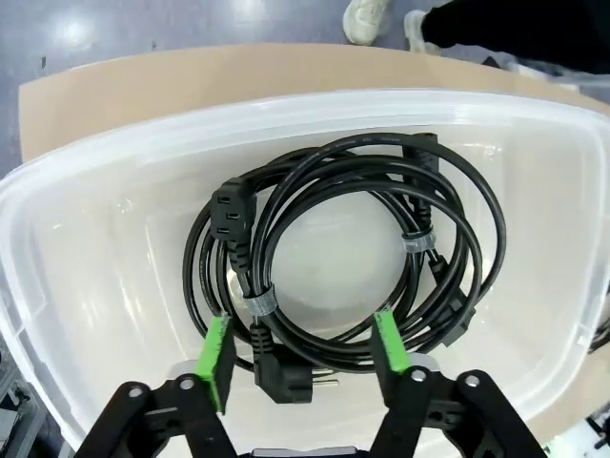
(1) In terms of distance from the camera, by what margin does point (x=518, y=334) exceed point (x=218, y=182) in cm? No need to be exact. Say it as you would aloud.
Solution: Four centimetres.
(2) In terms of distance from the camera, by what margin does point (x=356, y=438) exceed point (x=482, y=148) in cm? No need to be exact. Say it as you would aloud.
Solution: Nine centimetres.
(3) In terms of distance from the camera, by what margin does point (x=228, y=29) exceed point (x=403, y=55) in cm? No need to be exact. Say it as you would aloud.
Solution: Seventy-two centimetres.
(4) Please tell me the depth of point (x=284, y=12) as seen from the camera. Use cm. No need to be exact. Say it as you would aloud.
Solution: Ninety-four centimetres.
(5) Distance between point (x=218, y=182) and point (x=518, y=334) please
Use cm. No need to be exact. Say it as you would aloud.
Solution: Twenty-six centimetres.
